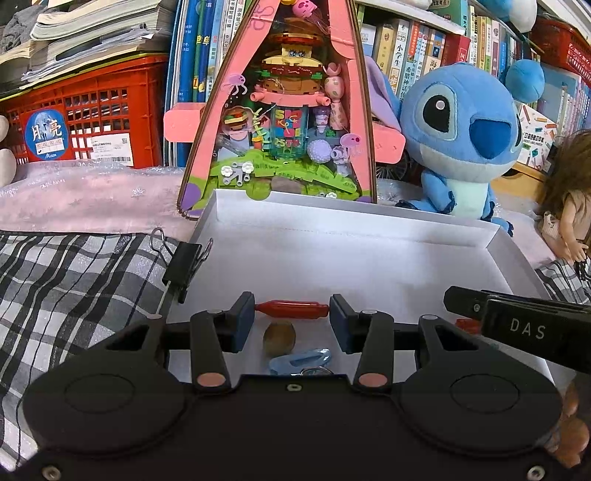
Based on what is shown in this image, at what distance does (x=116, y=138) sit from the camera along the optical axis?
0.269 m

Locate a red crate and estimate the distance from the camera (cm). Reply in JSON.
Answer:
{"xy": [89, 111], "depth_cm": 24.2}

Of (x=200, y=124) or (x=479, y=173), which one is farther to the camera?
(x=479, y=173)

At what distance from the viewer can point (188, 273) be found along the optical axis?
0.474 feet

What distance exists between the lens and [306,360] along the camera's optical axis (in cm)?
13.4

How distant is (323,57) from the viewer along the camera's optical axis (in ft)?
0.591

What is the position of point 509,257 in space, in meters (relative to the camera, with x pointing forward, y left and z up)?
(0.225, -0.227, -0.026)

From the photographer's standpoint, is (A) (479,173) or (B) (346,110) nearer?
(B) (346,110)

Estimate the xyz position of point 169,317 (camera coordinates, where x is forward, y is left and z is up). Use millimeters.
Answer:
(136, 68, -46)

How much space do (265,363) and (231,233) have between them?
0.113 metres

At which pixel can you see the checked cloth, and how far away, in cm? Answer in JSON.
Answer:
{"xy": [74, 281], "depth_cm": 15.3}

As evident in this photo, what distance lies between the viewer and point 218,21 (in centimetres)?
22.1

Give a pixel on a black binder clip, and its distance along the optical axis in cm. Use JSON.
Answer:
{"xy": [184, 262], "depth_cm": 14.9}

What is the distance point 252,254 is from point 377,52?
0.302 m

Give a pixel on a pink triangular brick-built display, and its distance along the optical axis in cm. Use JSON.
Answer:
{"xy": [292, 107], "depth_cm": 20.6}

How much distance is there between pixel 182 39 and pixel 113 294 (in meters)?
0.265

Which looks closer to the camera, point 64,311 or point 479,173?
point 64,311

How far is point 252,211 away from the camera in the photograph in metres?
0.229

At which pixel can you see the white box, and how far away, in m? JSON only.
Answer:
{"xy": [355, 237], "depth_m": 0.237}

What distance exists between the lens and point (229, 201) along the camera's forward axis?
0.742ft

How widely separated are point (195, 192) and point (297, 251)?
0.103 m

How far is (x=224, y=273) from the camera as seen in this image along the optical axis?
0.184m
